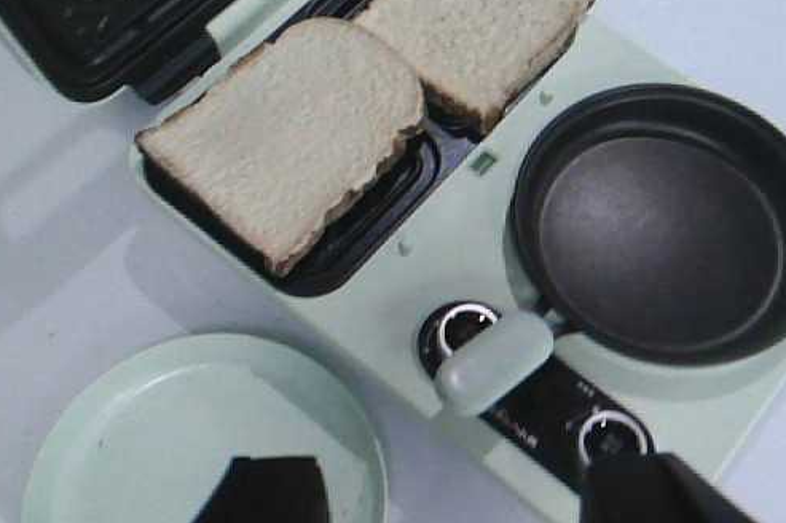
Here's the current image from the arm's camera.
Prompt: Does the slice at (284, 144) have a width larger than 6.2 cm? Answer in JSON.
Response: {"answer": true}

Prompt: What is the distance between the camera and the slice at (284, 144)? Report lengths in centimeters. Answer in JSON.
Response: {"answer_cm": 41.7}

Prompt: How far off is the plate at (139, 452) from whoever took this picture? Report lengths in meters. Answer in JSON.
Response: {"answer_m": 0.427}

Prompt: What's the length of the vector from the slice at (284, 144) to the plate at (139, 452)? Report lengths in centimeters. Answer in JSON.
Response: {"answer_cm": 18.3}

